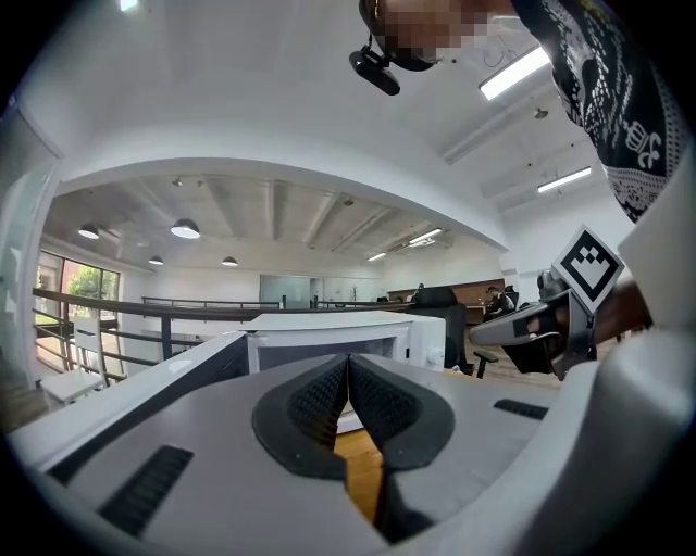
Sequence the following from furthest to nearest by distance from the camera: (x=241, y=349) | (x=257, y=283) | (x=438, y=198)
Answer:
(x=257, y=283) > (x=438, y=198) > (x=241, y=349)

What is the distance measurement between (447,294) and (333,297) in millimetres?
4613

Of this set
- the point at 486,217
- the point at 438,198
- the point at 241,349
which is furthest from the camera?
the point at 486,217

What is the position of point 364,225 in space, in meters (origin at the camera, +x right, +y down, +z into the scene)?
(0.543, -1.493, 4.713)

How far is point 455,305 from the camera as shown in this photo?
1.187m

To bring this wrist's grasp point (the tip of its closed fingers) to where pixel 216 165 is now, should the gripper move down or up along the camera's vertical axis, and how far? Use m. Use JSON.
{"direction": "up", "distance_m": 0.965}

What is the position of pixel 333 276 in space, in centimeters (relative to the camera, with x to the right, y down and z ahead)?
(-47.0, 3.4, 575.4)

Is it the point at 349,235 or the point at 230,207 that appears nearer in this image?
the point at 230,207

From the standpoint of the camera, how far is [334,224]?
486.5cm

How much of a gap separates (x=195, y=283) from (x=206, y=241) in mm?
1388

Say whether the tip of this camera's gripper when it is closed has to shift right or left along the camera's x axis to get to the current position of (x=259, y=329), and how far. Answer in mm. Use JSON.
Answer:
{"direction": "left", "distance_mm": 153}

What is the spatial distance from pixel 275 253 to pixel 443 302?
5181 millimetres

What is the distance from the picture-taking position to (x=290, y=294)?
5.357 m

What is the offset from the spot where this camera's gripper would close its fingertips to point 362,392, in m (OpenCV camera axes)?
(0.002, 0.016, -0.026)

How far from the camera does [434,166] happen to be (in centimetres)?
218.5

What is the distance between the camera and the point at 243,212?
3.785 metres

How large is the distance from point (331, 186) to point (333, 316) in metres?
1.396

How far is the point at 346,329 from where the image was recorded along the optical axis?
298 mm

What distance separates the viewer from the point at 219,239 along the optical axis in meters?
4.451

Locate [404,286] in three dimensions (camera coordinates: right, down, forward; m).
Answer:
(1.959, 0.368, 5.389)

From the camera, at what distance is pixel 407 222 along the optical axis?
4508 millimetres

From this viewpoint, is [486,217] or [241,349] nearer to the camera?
[241,349]

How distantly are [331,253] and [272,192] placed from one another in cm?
301.9

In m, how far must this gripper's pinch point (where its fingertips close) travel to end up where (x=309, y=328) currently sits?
0.190

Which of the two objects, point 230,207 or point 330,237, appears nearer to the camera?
point 230,207

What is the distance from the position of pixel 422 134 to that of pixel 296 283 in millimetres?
5248

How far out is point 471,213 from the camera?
2.461m
